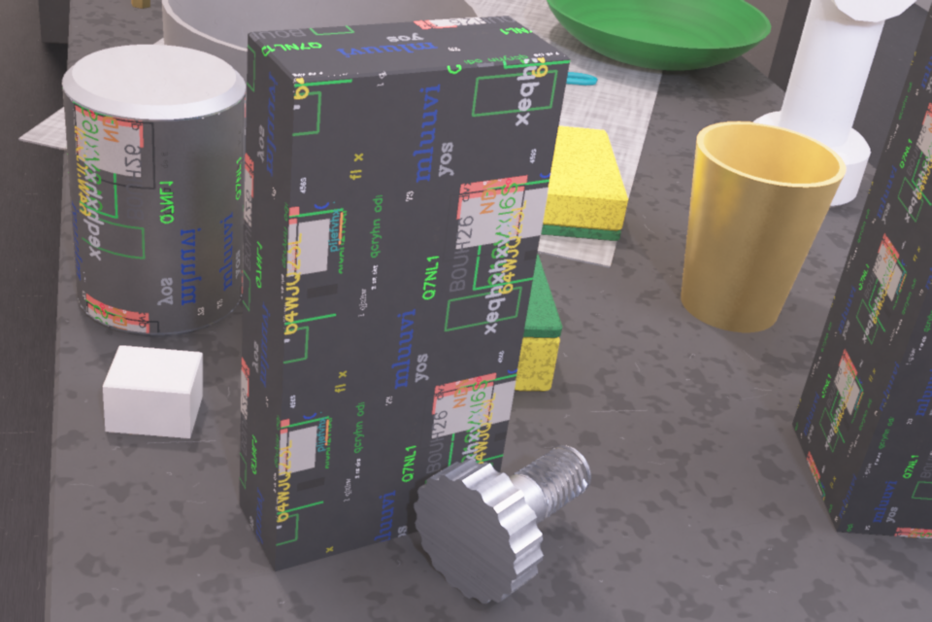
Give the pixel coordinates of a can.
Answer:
(156, 187)

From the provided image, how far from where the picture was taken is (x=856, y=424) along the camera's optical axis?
456mm

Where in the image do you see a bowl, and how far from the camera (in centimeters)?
(664, 28), 95.5 centimeters

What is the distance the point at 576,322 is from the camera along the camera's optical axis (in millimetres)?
576

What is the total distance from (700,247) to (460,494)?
22.8cm

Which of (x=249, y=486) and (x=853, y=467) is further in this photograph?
(x=853, y=467)

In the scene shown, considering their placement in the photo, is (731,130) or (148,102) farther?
(731,130)

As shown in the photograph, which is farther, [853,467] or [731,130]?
[731,130]

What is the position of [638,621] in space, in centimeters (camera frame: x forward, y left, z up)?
(41.5, -6.0, -10.8)

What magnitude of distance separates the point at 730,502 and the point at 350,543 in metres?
0.155

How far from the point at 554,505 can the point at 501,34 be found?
0.550ft

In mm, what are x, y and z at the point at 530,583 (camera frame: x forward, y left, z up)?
(425, -23, -97)

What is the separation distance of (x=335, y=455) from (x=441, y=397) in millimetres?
41

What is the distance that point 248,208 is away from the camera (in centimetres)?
37.2

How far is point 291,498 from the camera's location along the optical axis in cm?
39.9

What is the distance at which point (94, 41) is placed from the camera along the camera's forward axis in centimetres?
80.7

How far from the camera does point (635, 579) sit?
433 mm

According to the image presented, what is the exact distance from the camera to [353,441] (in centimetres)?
39.9

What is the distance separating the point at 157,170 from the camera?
47.8cm
